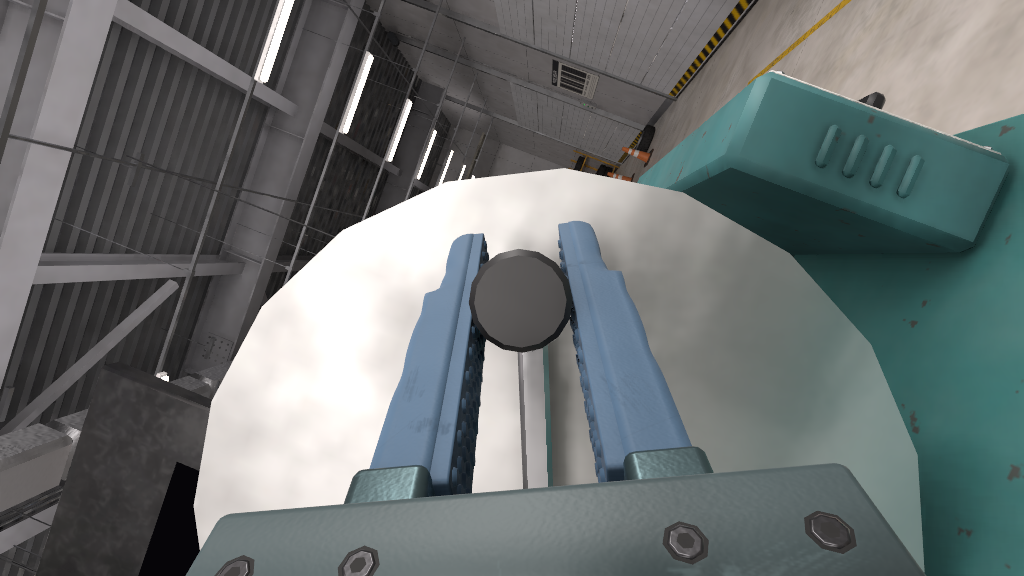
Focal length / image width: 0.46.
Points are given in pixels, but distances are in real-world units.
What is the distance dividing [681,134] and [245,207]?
6078mm

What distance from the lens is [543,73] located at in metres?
8.44

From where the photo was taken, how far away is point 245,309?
7.20m

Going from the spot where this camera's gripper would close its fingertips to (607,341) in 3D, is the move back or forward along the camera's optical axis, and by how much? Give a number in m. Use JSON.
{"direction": "back", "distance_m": 0.066}

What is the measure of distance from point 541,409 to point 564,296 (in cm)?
9.3

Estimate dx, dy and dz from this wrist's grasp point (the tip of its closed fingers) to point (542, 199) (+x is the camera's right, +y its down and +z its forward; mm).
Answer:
(10, -26, 50)

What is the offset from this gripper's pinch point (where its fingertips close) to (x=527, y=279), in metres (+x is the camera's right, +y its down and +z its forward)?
(-0.001, 0.011, -0.057)

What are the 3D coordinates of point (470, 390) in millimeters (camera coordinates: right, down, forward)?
(-9, 22, 104)

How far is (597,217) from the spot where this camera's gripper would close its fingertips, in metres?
0.06

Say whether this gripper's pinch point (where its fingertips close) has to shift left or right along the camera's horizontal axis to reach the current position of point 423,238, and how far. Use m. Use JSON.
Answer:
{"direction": "left", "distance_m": 0.044}

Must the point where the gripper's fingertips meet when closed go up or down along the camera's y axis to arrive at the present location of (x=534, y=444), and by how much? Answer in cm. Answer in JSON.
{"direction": "down", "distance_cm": 7.5}

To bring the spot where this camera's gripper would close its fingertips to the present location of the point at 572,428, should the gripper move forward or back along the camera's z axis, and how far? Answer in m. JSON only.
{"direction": "forward", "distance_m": 0.055}

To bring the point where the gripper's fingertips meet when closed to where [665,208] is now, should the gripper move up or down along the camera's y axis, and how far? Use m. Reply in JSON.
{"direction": "up", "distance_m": 0.022}

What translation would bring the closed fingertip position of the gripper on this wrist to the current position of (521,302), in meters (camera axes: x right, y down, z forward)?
(-0.002, 0.016, -0.057)

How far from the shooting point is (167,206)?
19.011 feet

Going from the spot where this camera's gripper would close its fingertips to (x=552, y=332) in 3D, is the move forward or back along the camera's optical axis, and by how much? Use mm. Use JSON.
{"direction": "back", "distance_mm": 57}

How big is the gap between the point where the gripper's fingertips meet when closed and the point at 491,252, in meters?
0.06

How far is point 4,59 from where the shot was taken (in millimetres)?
3623

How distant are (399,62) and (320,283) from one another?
11.50 metres

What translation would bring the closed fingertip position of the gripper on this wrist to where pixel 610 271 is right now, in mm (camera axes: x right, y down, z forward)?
(22, 9, -40)
